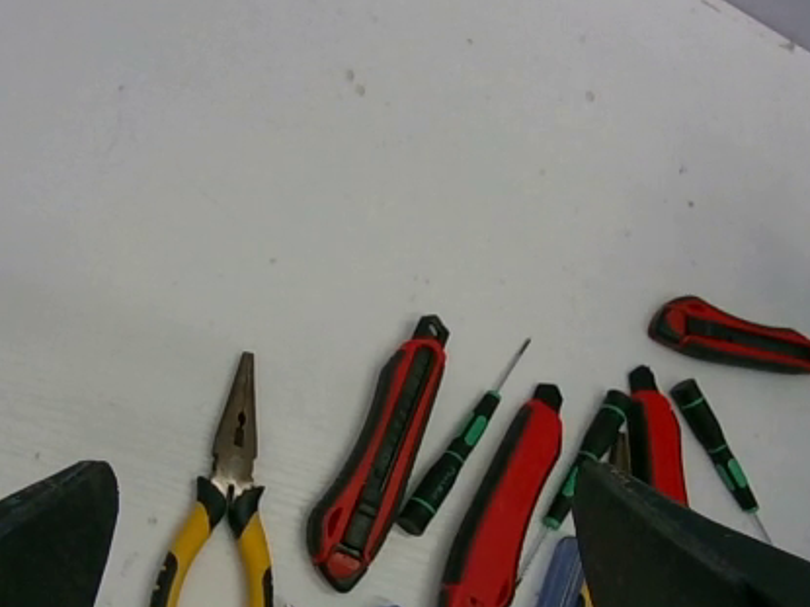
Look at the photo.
- At what distance from the camera does the black-green screwdriver at x=434, y=488 appear? Roughly is fine.
- Approximately 16 inches.
- Work out how far the gripper fingertips are from the pliers at x=231, y=490. Roughly is fine.
- Approximately 9 inches.
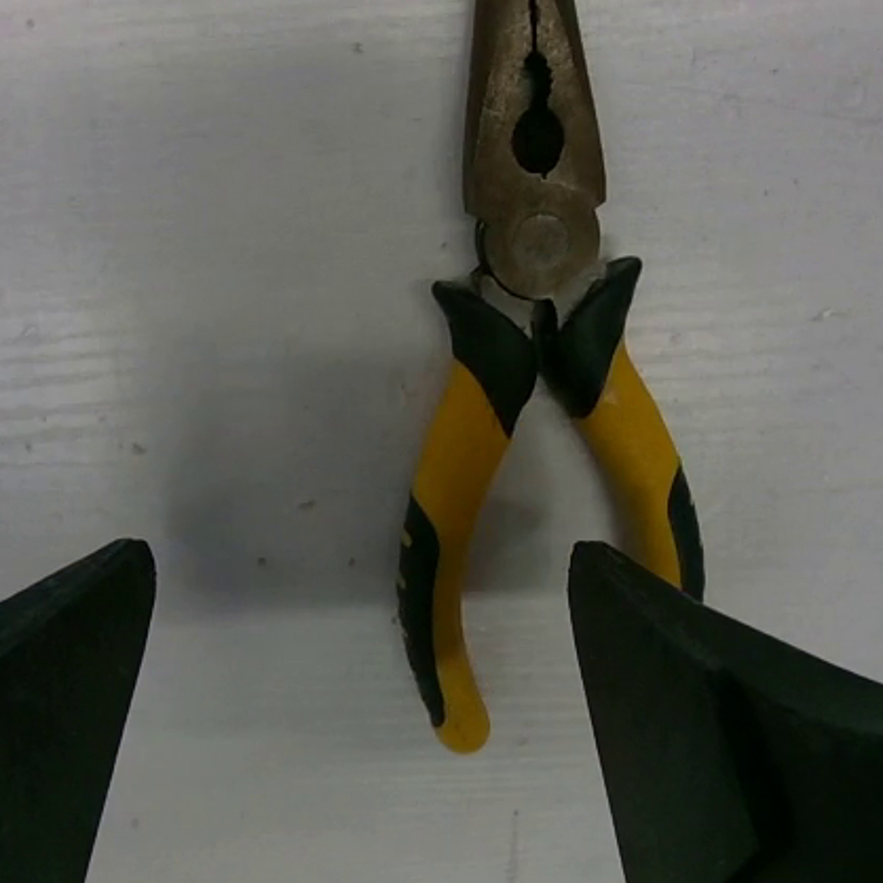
- At what distance from the camera does the yellow-handled pliers appear? Roughly is fine.
- Approximately 5 inches.
